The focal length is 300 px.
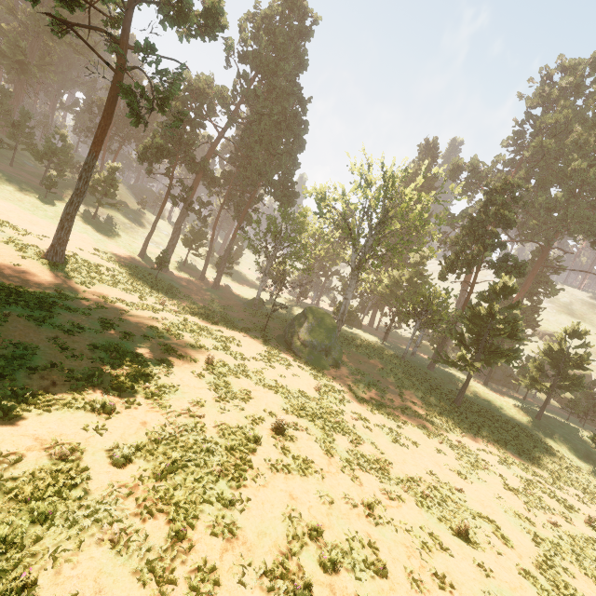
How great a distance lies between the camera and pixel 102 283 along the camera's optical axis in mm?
25609

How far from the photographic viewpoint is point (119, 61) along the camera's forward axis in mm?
22141

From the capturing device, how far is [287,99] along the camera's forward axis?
3872 centimetres

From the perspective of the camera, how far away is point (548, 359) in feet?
108

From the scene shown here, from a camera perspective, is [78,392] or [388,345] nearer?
[78,392]

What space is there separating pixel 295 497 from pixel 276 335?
2342 cm

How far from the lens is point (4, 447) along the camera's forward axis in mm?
7996

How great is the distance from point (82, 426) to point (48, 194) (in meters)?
45.4

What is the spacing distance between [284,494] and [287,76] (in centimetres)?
4347

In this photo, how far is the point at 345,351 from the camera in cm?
3462

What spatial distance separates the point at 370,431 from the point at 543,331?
68.7m

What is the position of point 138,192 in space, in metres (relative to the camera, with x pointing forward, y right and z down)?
(76.25, -40.87, -27.04)

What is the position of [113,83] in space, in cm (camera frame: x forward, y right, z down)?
(2241, -1390, -1614)

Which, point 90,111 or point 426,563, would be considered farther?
point 90,111

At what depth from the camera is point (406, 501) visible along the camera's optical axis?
13719 millimetres

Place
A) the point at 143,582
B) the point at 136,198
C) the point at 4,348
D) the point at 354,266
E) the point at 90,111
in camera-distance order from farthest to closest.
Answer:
the point at 136,198, the point at 90,111, the point at 354,266, the point at 4,348, the point at 143,582

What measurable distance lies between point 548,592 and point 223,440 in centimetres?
1371

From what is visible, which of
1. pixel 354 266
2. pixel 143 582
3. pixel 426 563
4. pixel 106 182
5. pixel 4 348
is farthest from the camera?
pixel 106 182

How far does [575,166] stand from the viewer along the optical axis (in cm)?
3922

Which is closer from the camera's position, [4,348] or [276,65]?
[4,348]

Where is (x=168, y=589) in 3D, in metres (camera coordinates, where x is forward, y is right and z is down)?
(6.49, -2.83, 6.34)

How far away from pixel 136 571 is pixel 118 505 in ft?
5.76

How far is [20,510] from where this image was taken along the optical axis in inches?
265
